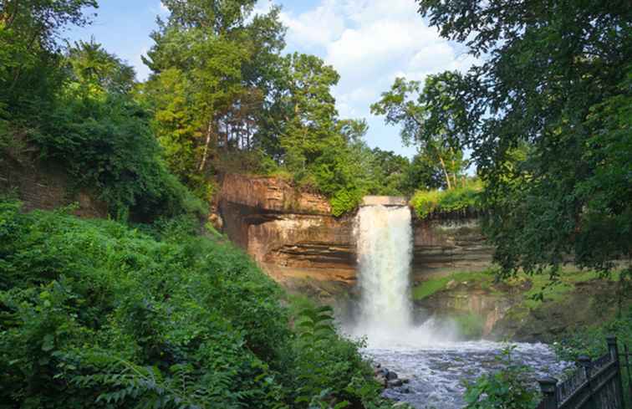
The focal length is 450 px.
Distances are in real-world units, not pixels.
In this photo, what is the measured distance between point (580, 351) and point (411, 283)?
22.8 meters

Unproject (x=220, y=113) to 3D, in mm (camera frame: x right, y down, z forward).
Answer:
(-5179, -4930, 24453)

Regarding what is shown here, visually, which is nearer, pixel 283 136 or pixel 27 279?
pixel 27 279

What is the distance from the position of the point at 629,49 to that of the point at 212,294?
23.2 feet

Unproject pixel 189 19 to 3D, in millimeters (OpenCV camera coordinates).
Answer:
(-7978, -11638, 28469)

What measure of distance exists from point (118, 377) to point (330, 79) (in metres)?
29.2

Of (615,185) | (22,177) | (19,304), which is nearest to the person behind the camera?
(19,304)

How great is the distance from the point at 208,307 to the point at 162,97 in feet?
59.7

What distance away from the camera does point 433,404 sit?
1063 centimetres

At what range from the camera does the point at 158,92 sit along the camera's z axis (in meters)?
23.6

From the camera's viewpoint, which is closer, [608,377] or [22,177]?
[608,377]

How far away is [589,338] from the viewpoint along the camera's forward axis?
8922 mm

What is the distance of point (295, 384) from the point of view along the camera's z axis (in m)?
6.56

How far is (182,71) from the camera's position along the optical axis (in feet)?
86.2

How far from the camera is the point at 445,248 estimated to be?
28672 millimetres

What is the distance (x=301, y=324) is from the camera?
8055 millimetres

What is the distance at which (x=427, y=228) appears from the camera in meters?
28.4

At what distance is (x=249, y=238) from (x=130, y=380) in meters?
25.2

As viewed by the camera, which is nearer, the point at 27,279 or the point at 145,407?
the point at 145,407

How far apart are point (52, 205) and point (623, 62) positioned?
39.5ft

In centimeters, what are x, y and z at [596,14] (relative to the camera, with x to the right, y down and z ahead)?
(385, -261, 621)

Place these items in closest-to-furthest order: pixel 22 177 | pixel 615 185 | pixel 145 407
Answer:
pixel 145 407, pixel 615 185, pixel 22 177

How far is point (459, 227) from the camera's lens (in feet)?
91.6
